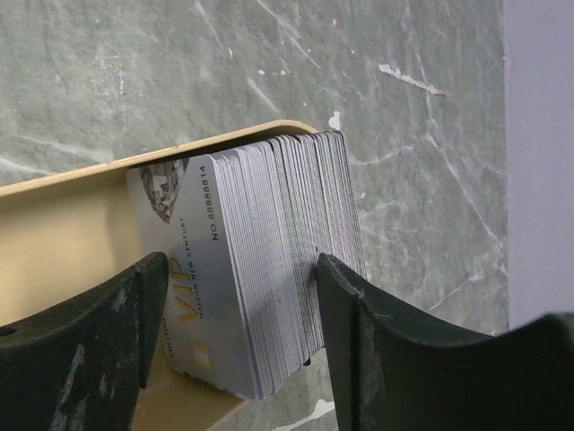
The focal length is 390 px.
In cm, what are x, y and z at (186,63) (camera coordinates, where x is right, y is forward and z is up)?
(-4.8, 18.0, 7.2)

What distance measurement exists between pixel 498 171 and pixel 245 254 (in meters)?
0.372

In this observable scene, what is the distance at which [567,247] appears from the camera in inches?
15.59

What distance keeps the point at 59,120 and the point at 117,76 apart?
0.102 ft

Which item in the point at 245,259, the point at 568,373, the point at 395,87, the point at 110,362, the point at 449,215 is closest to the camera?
the point at 568,373

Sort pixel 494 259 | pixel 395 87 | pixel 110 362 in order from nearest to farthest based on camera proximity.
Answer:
pixel 110 362
pixel 395 87
pixel 494 259

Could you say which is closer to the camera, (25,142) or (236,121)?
(25,142)

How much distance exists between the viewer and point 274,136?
158 millimetres

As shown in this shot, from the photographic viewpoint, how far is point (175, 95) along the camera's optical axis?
17.6 centimetres

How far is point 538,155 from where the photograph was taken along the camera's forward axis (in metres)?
0.413

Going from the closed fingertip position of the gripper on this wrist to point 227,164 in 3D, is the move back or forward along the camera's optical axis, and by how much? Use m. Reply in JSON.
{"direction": "back", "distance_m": 0.022}

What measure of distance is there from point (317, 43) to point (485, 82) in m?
0.239

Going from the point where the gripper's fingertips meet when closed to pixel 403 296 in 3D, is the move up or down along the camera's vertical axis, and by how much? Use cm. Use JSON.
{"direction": "down", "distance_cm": 4.3}

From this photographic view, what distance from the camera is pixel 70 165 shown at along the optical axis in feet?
0.480

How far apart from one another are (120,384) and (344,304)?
0.059 m

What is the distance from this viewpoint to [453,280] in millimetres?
351

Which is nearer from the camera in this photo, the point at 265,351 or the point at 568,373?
the point at 568,373

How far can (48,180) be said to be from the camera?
10.3cm

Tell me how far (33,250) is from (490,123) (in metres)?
0.413

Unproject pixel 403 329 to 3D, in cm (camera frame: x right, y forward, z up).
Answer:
(2.1, 7.4, -2.1)

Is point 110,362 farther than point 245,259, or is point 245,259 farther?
point 245,259

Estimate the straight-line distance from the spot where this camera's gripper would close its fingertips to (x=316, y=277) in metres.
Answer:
0.029

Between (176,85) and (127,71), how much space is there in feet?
0.075

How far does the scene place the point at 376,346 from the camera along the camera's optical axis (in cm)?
7.2

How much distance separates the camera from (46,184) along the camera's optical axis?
10.4cm

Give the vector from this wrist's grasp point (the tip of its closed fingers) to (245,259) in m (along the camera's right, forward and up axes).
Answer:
(0.003, -0.017, 0.003)

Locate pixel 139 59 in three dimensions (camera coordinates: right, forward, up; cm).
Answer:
(-6.5, 16.5, 6.8)
